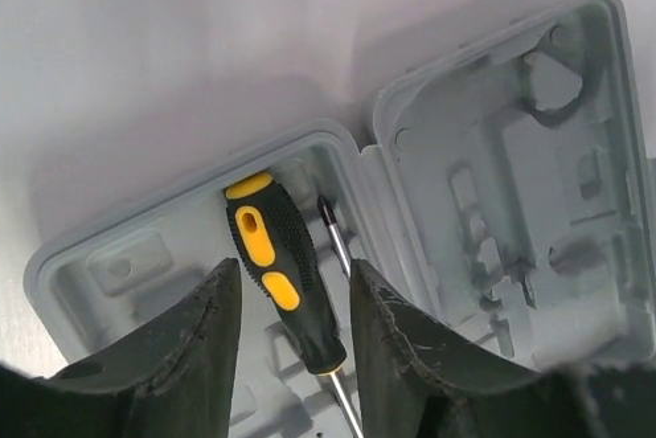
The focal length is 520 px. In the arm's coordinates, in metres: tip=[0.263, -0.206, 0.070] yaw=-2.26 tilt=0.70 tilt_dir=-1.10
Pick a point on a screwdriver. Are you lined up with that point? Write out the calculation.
Screwdriver: pixel (269, 230)
Spot straight below the gripper: (265, 241)
Gap right in the image ≈ 0.002 m
Gap up in the image ≈ 0.004 m
Image right, in the arm's axes = (cos(yaw), sin(yaw)) = (cos(-2.26), sin(-2.26)) = (-0.636, -0.772)
Image up, in the arm's axes = (-sin(yaw), cos(yaw)) = (0.772, -0.636)
Move = gap right × image right + gap up × image up = 0.002 × (-0.636, -0.772) + 0.004 × (0.772, -0.636) = (0.002, -0.004) m
Goal = tip + move = (0.263, -0.206) + (0.002, -0.004) = (0.265, -0.210) m
Length of the move = √(0.002² + (-0.004)²) = 0.004 m
Lined up (within 0.02 m)? 0.004 < 0.02, so yes
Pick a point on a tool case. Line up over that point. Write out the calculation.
Tool case: pixel (507, 200)
Spot straight below the gripper: (265, 241)
Gap right in the image ≈ 0.115 m
Gap up in the image ≈ 0.002 m
Image right, in the arm's axes = (cos(yaw), sin(yaw)) = (cos(-2.26), sin(-2.26)) = (-0.636, -0.772)
Image up, in the arm's axes = (-sin(yaw), cos(yaw)) = (0.772, -0.636)
Move = gap right × image right + gap up × image up = 0.115 × (-0.636, -0.772) + 0.002 × (0.772, -0.636) = (-0.072, -0.090) m
Goal = tip + move = (0.263, -0.206) + (-0.072, -0.090) = (0.191, -0.296) m
Length of the move = √((-0.072)² + (-0.090)²) = 0.115 m
Lined up before moving (within 0.02 m)? 0.115 ≥ 0.02, so no
